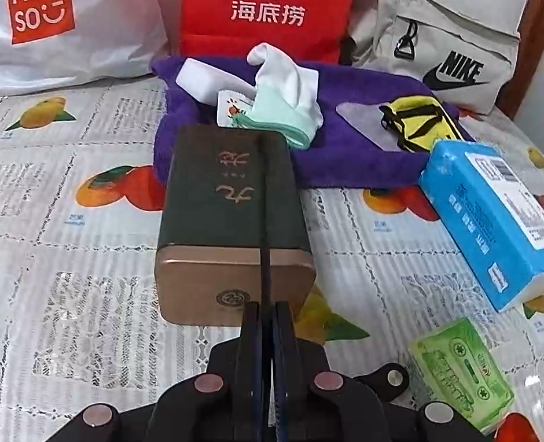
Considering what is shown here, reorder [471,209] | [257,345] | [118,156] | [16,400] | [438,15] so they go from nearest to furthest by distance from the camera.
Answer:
[257,345], [16,400], [471,209], [118,156], [438,15]

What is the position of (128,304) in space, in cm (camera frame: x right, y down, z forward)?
(-8.8, 5.1, 20.2)

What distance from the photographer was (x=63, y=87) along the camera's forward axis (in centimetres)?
37.2

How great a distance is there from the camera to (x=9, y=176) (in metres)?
0.256

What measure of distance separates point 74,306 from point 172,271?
0.084m

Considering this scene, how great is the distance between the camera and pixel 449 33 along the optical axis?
0.447 metres

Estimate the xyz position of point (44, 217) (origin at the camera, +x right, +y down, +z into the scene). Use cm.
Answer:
(-17.4, -0.2, 23.3)

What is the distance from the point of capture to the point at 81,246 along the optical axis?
0.732 feet

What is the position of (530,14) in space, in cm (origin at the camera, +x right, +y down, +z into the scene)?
(58.0, -45.9, 53.4)

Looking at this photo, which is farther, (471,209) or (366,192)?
(366,192)

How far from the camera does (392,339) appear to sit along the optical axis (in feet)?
0.708

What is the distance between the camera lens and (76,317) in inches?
7.31

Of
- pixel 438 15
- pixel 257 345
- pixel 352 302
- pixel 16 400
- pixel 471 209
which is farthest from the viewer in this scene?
pixel 438 15

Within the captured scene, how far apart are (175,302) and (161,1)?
0.470 meters

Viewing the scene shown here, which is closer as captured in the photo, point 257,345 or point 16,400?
point 257,345

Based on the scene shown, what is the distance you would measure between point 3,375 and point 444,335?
26.5 centimetres

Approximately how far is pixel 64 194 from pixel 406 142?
0.341 m

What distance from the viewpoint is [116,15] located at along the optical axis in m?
0.318

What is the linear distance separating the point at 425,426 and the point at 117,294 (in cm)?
19.2

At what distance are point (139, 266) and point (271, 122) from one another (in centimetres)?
15.2

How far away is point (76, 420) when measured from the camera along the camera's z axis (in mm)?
62

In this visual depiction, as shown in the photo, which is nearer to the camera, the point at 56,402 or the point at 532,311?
the point at 56,402

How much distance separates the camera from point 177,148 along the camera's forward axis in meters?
0.220
